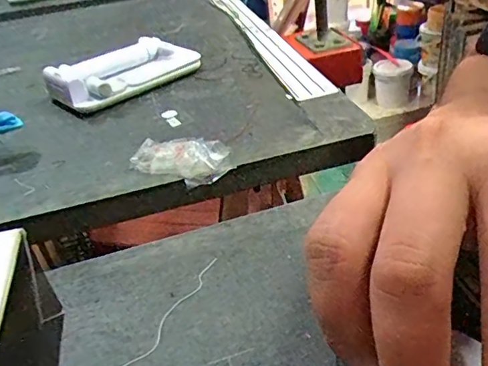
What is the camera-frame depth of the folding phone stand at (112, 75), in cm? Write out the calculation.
Edge pixels: (52, 99), (199, 53)
True size across the line of sight ≈ 11.9 cm
Apparent size = √((199 - 52)² + (99 - 53)²) = 154 px
Focal length ≈ 490 px
Depth = focal length × true size / apparent size = 490 × 11.9 / 154 = 37.9 cm
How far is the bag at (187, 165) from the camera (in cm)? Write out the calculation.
Edge pixels: (130, 163), (229, 163)
True size across the line of sight ≈ 5.8 cm
Apparent size = 229 - 130 = 99 px
Depth = focal length × true size / apparent size = 490 × 5.8 / 99 = 28.7 cm
